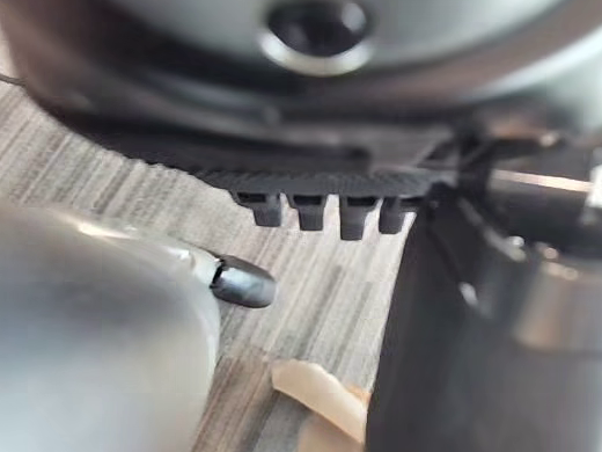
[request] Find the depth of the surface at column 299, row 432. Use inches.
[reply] 23.1 in
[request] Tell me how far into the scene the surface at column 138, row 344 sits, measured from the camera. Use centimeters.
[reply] 16.4 cm
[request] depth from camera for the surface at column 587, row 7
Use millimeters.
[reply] 38 mm
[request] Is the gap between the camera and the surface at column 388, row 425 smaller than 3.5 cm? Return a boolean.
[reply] false
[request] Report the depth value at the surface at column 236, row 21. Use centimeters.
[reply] 4.6 cm
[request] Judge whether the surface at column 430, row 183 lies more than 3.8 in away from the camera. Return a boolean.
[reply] false
